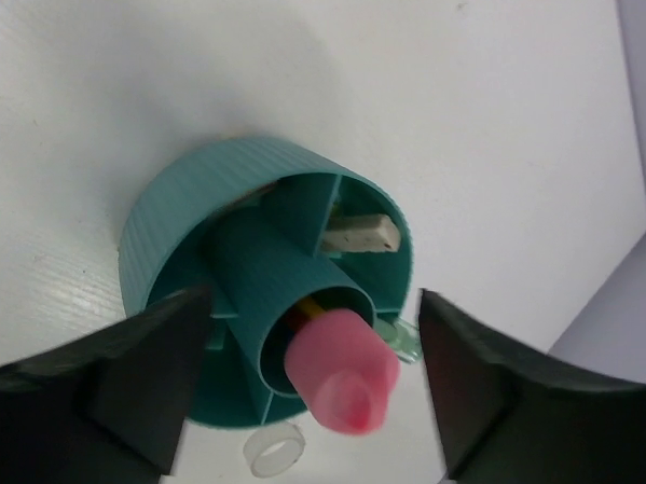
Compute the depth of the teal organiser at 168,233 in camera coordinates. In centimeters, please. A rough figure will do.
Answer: 17 centimeters
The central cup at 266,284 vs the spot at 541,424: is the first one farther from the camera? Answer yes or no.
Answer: yes
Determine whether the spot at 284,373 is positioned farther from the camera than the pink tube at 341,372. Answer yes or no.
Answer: yes
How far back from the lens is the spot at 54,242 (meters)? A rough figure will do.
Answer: 0.23 meters
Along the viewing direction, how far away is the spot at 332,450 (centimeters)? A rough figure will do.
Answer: 45 centimeters
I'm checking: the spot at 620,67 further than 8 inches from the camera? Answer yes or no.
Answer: yes
